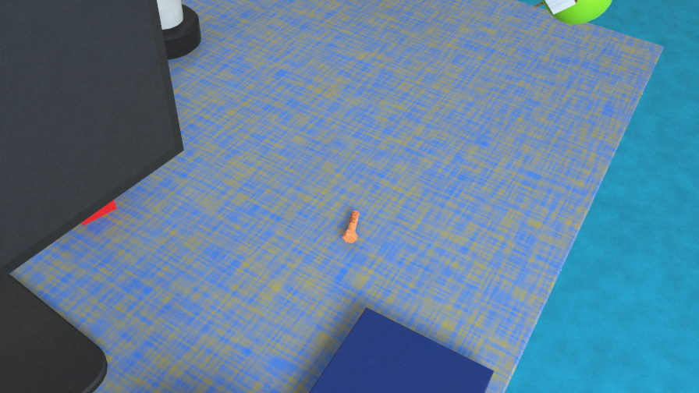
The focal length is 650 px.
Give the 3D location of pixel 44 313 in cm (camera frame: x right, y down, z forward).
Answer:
(-26.1, 10.0, 55.6)

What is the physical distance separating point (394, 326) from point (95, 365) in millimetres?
245

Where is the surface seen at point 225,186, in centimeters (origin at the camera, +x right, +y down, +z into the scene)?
(-13.0, -1.0, 68.5)

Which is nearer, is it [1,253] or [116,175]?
[1,253]

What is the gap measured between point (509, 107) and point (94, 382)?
0.557 meters

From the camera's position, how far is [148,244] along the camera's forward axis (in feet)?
2.054

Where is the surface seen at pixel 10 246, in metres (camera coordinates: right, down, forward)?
(-0.253, 0.038, 0.485)

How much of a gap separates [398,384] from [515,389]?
904 millimetres

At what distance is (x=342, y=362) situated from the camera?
1.708ft

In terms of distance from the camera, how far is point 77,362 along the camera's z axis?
52.5 centimetres

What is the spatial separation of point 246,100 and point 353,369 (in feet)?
1.289

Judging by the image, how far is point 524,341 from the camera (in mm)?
570

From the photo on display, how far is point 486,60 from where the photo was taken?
87.3cm

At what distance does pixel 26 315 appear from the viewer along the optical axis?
55.3 cm

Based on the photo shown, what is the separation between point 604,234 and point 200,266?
1.291 m

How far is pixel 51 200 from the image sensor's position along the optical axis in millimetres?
496

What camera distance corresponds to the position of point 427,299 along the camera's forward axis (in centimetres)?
59.6

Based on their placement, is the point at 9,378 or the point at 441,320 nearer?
the point at 9,378

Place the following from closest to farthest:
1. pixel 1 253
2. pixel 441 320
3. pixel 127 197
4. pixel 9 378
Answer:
1. pixel 1 253
2. pixel 9 378
3. pixel 441 320
4. pixel 127 197

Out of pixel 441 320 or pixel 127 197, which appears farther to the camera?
pixel 127 197

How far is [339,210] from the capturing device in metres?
0.669

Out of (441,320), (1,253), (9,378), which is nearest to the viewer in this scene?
(1,253)

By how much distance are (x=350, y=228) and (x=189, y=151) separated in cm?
21.2
